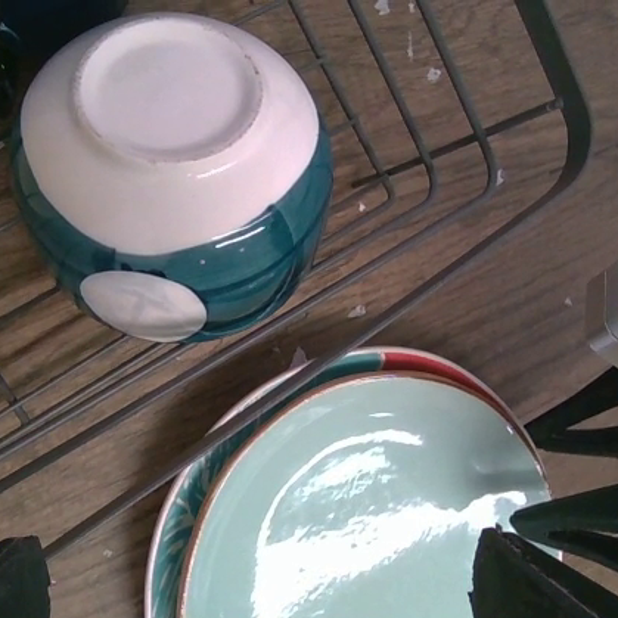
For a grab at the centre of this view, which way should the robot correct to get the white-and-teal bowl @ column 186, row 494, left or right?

left

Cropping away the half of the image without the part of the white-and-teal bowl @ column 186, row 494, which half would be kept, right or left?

left

